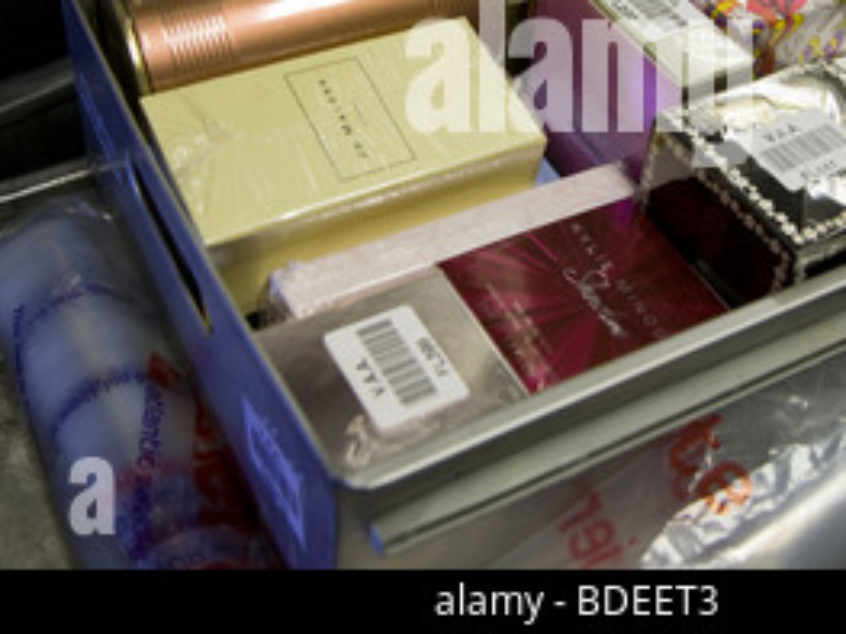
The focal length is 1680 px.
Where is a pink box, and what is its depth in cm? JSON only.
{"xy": [580, 291], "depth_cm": 61.6}
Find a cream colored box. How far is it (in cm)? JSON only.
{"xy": [342, 146], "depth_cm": 62.9}
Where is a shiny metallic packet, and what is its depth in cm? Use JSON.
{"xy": [792, 178], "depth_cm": 61.4}
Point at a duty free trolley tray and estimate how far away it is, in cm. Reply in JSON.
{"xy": [567, 403], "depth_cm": 55.4}
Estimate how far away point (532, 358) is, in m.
0.590
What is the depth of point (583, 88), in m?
0.701
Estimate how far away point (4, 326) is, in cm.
66.5
